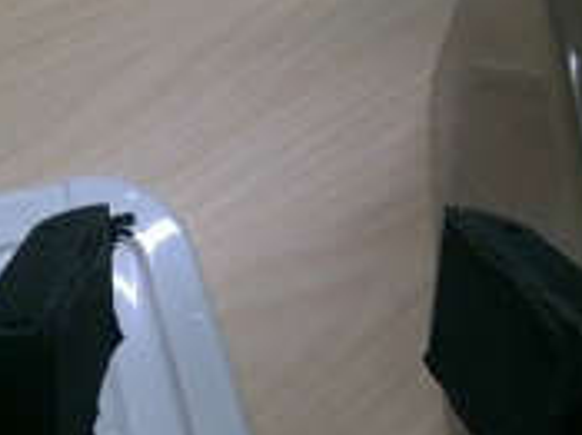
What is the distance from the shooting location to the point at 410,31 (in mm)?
333

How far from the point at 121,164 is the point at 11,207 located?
0.046 metres

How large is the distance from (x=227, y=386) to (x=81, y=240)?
13.7cm

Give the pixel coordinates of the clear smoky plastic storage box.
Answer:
(547, 101)

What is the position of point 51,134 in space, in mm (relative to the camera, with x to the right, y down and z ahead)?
(-93, -32, 271)

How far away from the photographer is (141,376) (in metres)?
0.221

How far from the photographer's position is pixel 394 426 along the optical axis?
232mm

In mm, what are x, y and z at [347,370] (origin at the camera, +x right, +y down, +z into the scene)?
(18, 50, 240)

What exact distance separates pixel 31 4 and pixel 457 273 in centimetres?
27.0

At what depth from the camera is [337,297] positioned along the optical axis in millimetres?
254

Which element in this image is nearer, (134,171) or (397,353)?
(397,353)

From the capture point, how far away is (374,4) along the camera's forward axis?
0.340 metres

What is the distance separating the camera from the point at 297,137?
0.290 m

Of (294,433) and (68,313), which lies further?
(294,433)

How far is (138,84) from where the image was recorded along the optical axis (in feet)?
0.957

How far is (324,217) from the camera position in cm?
27.1

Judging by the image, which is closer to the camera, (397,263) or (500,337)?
(500,337)

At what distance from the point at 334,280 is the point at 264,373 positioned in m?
0.044
